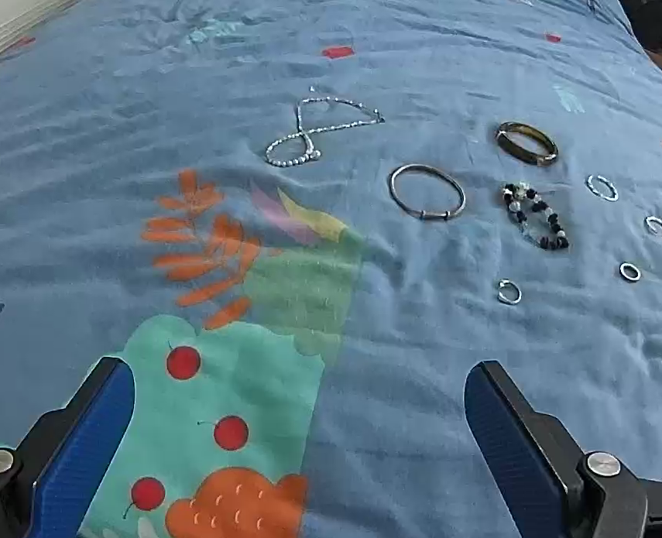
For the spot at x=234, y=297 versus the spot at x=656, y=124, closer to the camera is the spot at x=234, y=297.
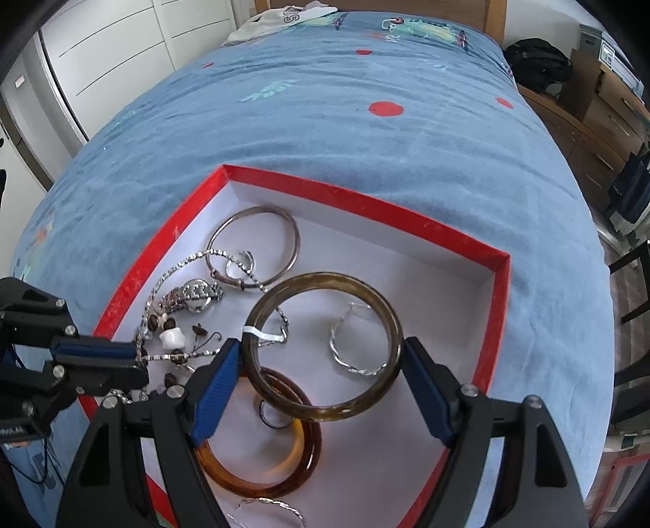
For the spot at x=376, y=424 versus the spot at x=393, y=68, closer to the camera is the spot at x=376, y=424.
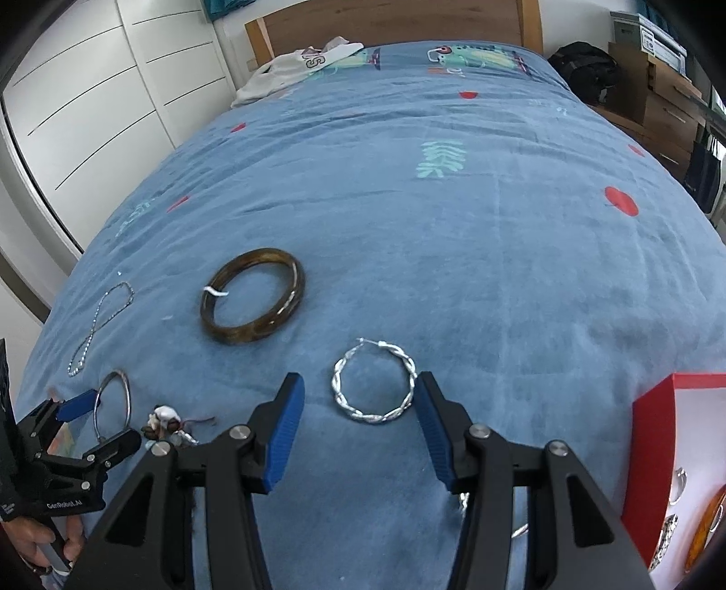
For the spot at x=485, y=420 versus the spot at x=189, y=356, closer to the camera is the spot at x=485, y=420.
